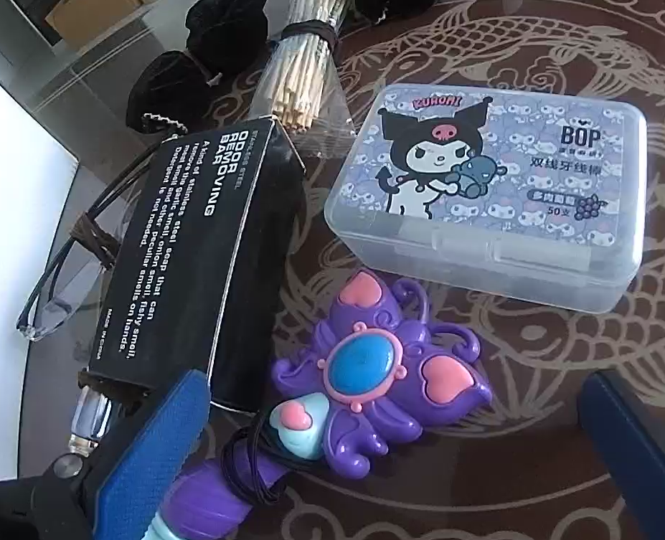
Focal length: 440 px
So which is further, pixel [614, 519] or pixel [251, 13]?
Pixel [251, 13]
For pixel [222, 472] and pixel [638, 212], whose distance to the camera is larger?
Pixel [222, 472]
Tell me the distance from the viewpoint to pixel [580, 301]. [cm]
About 10.7 cm
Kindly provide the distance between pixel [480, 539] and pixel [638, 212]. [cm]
About 9.6 cm
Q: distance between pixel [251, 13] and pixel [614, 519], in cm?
About 28.4 cm
